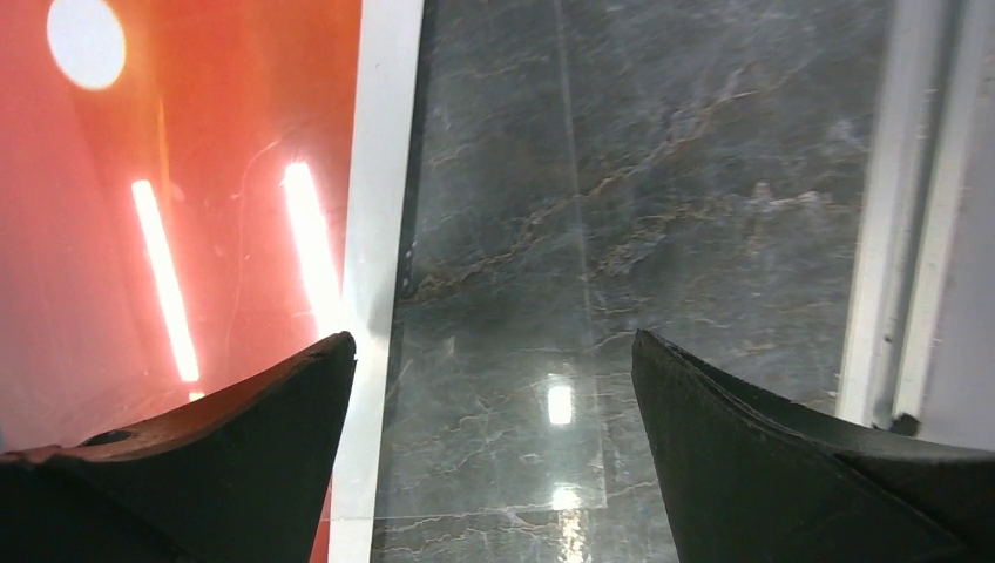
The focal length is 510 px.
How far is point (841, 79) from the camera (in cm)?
13.3
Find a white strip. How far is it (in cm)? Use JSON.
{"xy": [378, 131], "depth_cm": 14.5}
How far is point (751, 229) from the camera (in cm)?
14.7
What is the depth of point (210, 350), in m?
0.172
